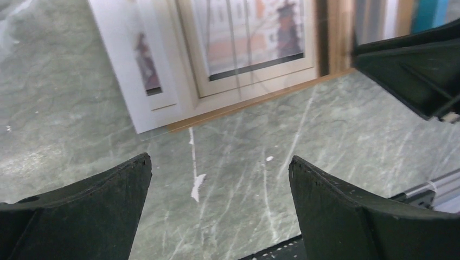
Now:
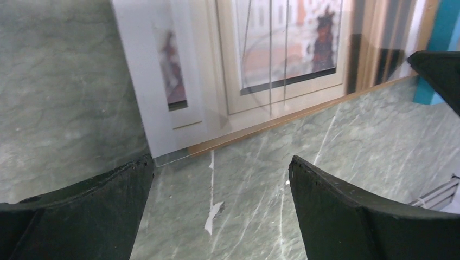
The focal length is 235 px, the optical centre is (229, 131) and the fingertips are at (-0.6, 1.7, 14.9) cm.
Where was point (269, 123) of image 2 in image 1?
[241, 104]
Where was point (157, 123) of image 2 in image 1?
[138, 108]
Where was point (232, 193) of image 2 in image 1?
[213, 167]
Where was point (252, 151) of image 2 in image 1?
[228, 129]
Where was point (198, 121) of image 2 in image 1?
[173, 104]
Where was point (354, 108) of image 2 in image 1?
[332, 90]
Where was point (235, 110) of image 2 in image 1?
[206, 93]
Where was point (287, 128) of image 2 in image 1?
[261, 109]
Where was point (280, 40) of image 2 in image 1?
[241, 32]
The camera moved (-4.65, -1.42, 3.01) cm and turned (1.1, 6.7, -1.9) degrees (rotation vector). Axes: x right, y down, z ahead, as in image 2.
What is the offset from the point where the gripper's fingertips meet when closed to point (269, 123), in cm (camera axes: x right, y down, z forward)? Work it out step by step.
Same point in image 1: (241, 104)
Lens distortion: small
With the camera's turn undone = (241, 104) rotated by (-1.1, -6.7, 1.9) degrees = (214, 109)
Disparity in x = 214 - 269 = -55 px
Pixels from centre = 214 - 229 = -15 px
Depth = (focal length * move right - pixels from centre * move ahead) / disparity = (235 * (-4.65) - (-15) * 3.01) / (-55) = (-1092.75 - (-45.15)) / (-55) = -1047.6 / (-55) = 19.0 cm
Right of the camera = (x - centre x) * depth / focal length = (269 - 229) * 19.0 / 235 = 3.2 cm
Down from the camera = (y - centre y) * depth / focal length = (123 - 131) * 19.0 / 235 = -0.6 cm
Offset = (right, down, depth) - fingertips = (3.2, -0.6, 19.0) - (-0.6, 1.7, 14.9) = (3.8, -2.3, 4.1) cm
Between the fingers? no
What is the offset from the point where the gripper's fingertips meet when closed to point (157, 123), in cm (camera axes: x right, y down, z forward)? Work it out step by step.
Same point in image 1: (138, 108)
Lens distortion: small
With the camera's turn undone = (138, 108) rotated by (-1.1, -6.7, 1.9) degrees = (106, 108)
Disparity in x = 106 - 157 = -51 px
Pixels from centre = 106 - 229 = -123 px
Depth = (focal length * move right - pixels from centre * move ahead) / disparity = (235 * (-4.65) - (-123) * 3.01) / (-51) = (-1092.75 - (-370.23)) / (-51) = -722.52 / (-51) = 14.2 cm
Right of the camera = (x - centre x) * depth / focal length = (157 - 229) * 14.2 / 235 = -4.4 cm
Down from the camera = (y - centre y) * depth / focal length = (123 - 131) * 14.2 / 235 = -0.5 cm
Offset = (right, down, depth) - fingertips = (-4.4, -0.5, 14.2) - (-0.6, 1.7, 14.9) = (-3.8, -2.2, -0.7) cm
Between the fingers? no
